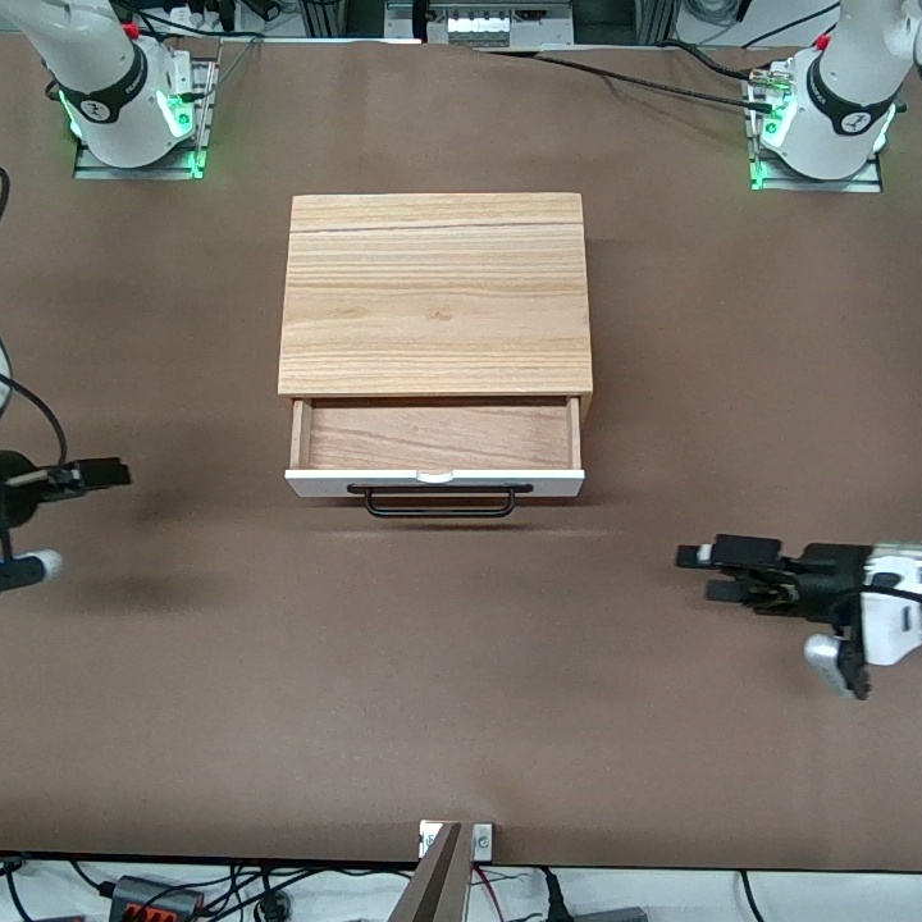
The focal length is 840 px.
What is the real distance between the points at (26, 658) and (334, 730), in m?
0.395
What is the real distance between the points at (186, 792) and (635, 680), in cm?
55.3
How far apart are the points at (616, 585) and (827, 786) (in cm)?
33.4
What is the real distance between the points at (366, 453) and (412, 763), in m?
0.372
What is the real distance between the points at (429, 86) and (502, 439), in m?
0.654
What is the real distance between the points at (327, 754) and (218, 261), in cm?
70.8
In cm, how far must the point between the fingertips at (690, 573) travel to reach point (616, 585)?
22.2
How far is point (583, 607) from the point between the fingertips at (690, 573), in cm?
23.3
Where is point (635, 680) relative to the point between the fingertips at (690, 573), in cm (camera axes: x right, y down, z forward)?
-2.1, 15.6, 17.8
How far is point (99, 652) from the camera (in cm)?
103.5
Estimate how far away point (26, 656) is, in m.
1.035
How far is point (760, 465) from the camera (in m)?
1.120
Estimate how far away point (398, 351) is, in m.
0.933
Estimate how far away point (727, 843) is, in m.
0.967
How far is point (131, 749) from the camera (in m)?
0.999
